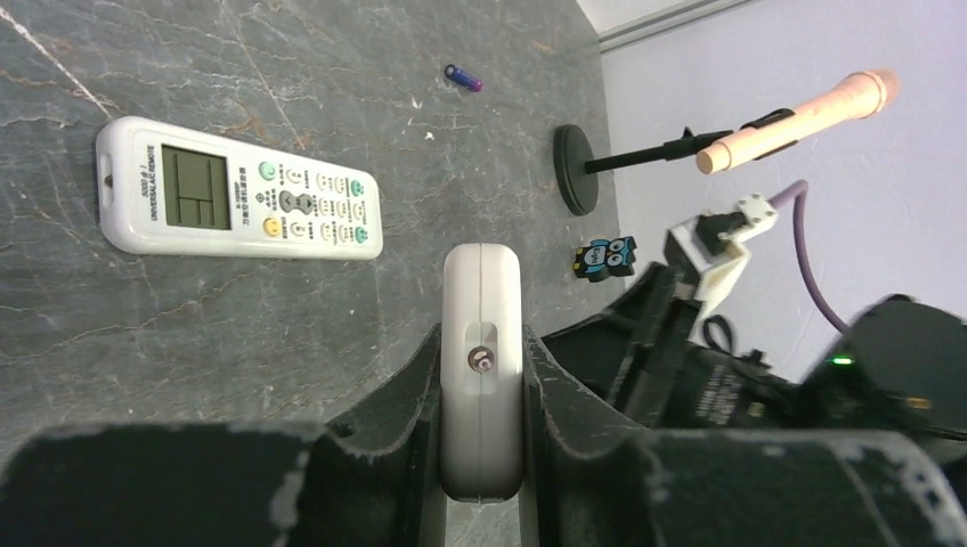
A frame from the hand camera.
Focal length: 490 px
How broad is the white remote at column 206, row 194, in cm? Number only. 4.8
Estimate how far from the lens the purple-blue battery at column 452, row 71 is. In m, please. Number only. 0.394
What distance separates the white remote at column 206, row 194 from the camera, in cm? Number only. 19.4
